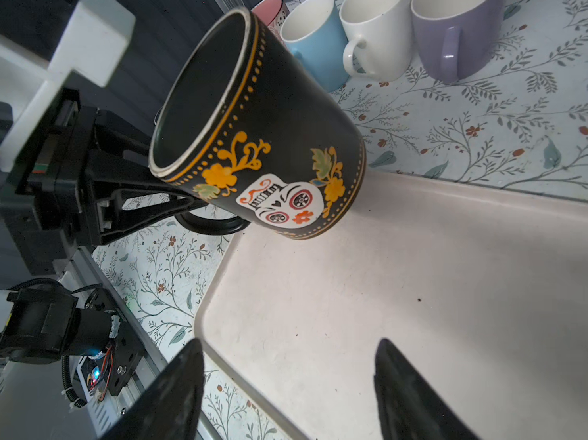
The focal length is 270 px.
Would a block dropped immediately to the image-left of the mug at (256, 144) crowd the space between the mug and the handle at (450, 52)?
=> no
Which side of the mug is the handle on, left or right?
=> right
Trimming the image from the top edge downward, which of the handle or the mug stays visible longer?
=> the mug
If you index the photo as a matrix with rows counted from the top, does the handle sit in an earlier row than the mug?
=> yes
